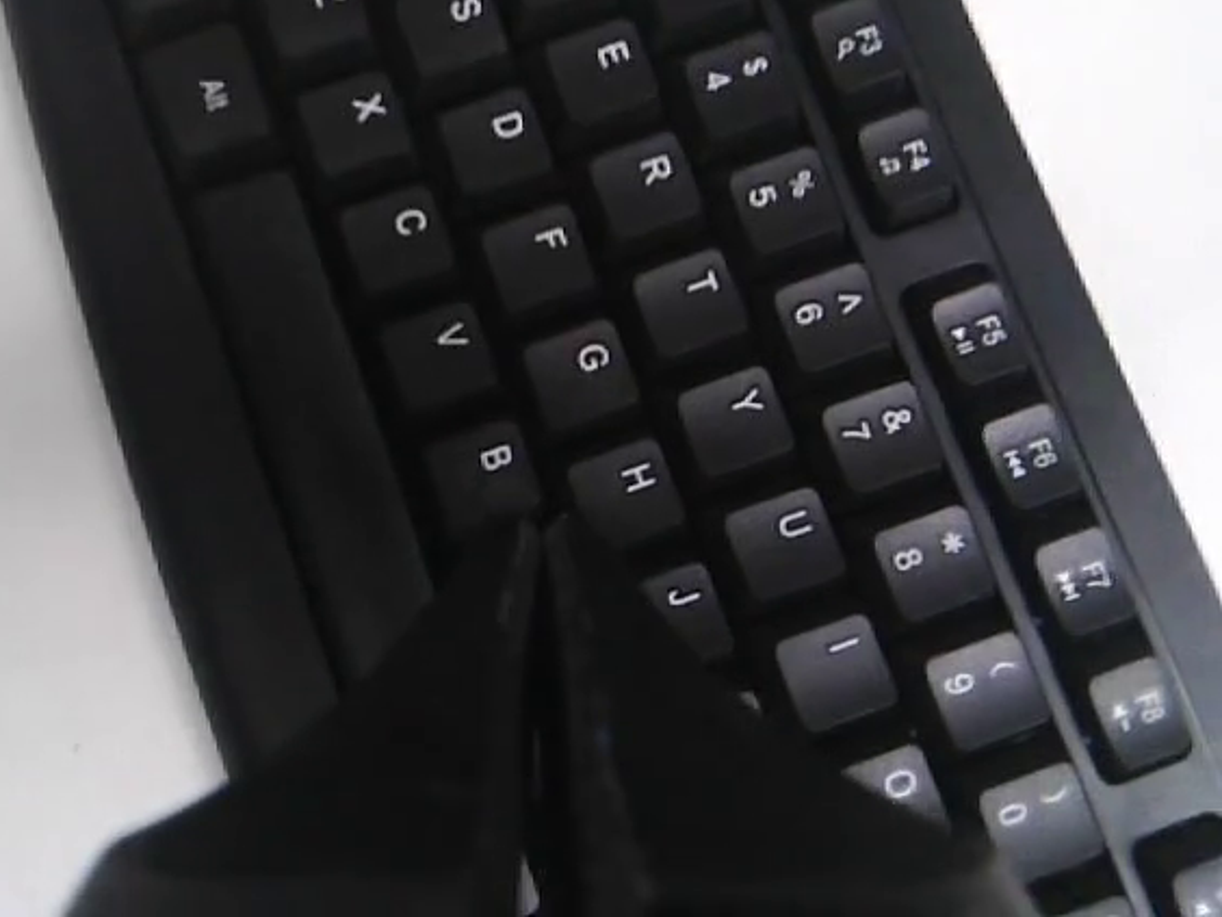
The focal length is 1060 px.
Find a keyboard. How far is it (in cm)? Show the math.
Position in the image: (488, 200)
Edge pixels: (111, 396), (1129, 396)
Size in the image = 1129 - 111 = 1018 px
Physical size: about 15.6 cm
Depth = focal length * physical size / size in the image = 1060 * 15.6 / 1018 = 16.2 cm
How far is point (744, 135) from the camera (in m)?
0.165
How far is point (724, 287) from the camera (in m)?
0.162
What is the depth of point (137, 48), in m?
0.169
